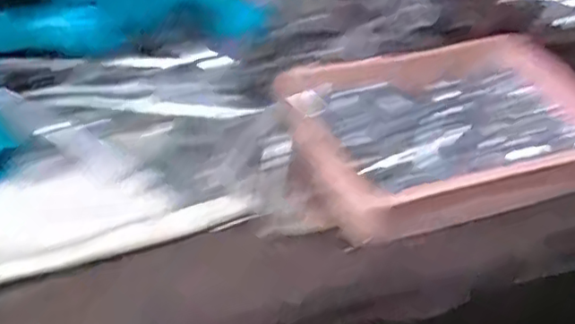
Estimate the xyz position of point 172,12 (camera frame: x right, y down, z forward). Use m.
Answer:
(-0.085, -0.111, 0.497)

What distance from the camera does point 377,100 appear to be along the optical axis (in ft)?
1.498

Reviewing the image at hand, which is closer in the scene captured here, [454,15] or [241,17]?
[241,17]

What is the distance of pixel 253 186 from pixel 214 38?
133 mm

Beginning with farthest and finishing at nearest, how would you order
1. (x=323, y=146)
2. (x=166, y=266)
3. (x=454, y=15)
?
(x=454, y=15) → (x=323, y=146) → (x=166, y=266)

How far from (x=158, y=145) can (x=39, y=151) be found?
73 mm

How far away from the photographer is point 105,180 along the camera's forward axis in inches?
16.55

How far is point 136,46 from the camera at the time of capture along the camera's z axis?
0.492m

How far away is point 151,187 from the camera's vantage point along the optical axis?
0.421 meters

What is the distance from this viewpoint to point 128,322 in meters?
0.368

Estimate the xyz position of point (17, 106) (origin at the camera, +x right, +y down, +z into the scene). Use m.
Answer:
(-0.178, -0.037, 0.441)

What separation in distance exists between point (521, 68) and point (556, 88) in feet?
0.095

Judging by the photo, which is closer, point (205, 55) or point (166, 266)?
point (166, 266)

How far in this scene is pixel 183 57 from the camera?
485mm

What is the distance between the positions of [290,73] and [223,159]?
3.18 inches

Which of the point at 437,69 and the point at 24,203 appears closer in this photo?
the point at 24,203

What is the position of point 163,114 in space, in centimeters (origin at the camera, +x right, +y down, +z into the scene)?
(-8.3, -3.2, 44.9)

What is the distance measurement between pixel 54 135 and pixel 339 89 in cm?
18.9

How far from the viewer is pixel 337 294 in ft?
1.210

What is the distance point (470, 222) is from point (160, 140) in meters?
0.205

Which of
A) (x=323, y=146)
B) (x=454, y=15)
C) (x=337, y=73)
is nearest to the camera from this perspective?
(x=323, y=146)

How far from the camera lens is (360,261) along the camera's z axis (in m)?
0.376

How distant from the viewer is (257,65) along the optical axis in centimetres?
46.9
